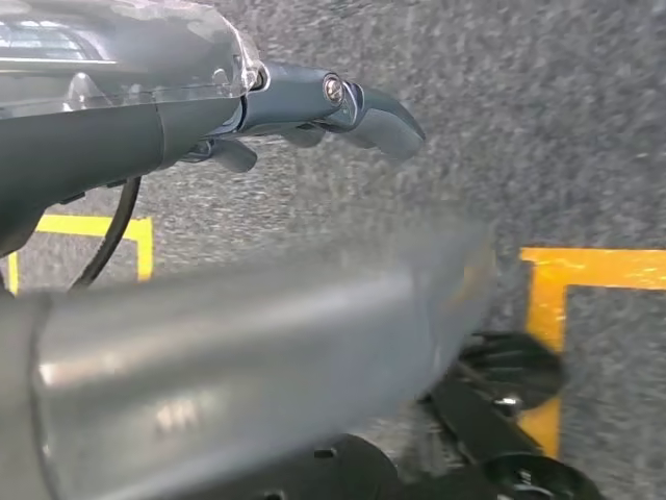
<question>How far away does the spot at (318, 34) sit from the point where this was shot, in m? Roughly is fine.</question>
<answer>0.71 m</answer>
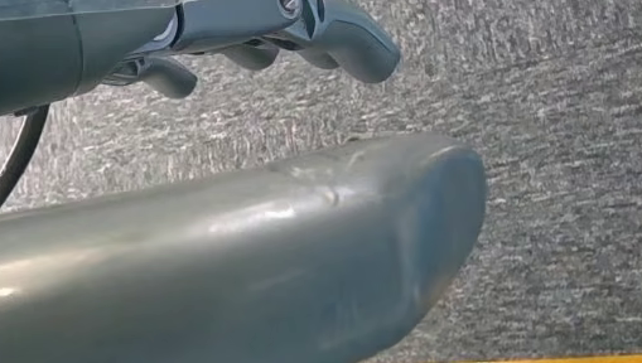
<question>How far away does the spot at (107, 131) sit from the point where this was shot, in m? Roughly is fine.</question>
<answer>0.88 m</answer>
